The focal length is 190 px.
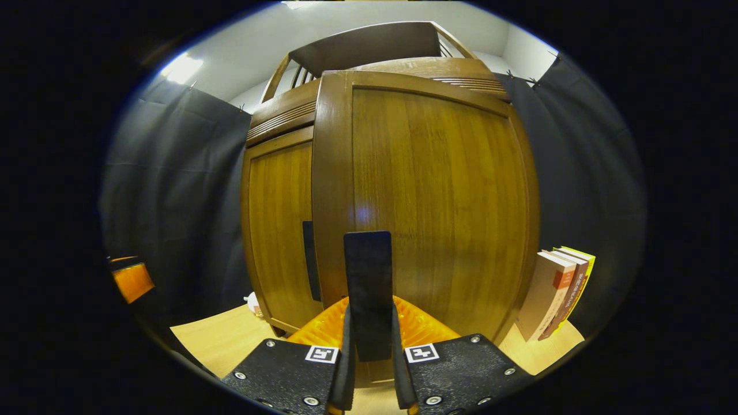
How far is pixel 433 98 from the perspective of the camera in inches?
6.31

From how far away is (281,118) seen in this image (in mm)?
308

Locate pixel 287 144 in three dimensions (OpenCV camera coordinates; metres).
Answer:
(-0.155, -0.142, 0.300)

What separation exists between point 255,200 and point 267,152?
0.113 metres

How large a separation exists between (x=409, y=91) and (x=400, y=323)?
23.3cm

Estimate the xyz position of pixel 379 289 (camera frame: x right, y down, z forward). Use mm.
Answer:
(6, 54, 104)

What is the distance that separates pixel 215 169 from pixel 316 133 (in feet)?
3.495

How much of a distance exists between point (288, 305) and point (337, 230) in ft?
0.982

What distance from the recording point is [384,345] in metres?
0.096

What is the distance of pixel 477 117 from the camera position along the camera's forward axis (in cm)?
16.5

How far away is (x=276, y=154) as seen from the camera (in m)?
0.309

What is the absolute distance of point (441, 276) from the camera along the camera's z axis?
168 millimetres

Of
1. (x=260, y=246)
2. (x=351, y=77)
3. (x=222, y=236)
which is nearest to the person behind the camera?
(x=351, y=77)

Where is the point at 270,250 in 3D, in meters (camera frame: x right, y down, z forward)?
(-0.197, 0.086, 0.318)

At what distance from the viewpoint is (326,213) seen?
155 mm

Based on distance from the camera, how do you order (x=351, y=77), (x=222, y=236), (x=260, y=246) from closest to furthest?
(x=351, y=77)
(x=260, y=246)
(x=222, y=236)

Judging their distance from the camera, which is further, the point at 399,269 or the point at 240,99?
the point at 240,99

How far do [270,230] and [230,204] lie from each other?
2.674 feet

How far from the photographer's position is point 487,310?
0.174 m

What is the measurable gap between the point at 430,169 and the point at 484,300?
0.620 feet

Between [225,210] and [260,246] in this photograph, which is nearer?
[260,246]

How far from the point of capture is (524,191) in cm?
17.3

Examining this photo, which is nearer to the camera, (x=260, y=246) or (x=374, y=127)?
(x=374, y=127)
